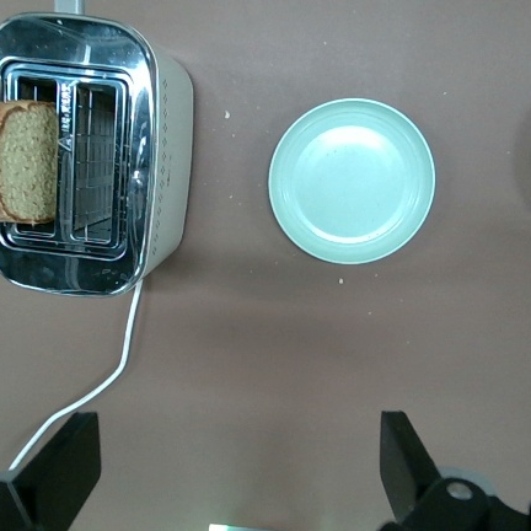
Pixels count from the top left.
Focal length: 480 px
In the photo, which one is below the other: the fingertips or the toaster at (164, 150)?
the fingertips
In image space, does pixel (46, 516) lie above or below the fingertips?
below
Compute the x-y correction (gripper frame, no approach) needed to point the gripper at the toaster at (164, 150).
3.6 inches to the left; 4.8 inches up
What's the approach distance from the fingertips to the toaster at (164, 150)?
~11.7 inches
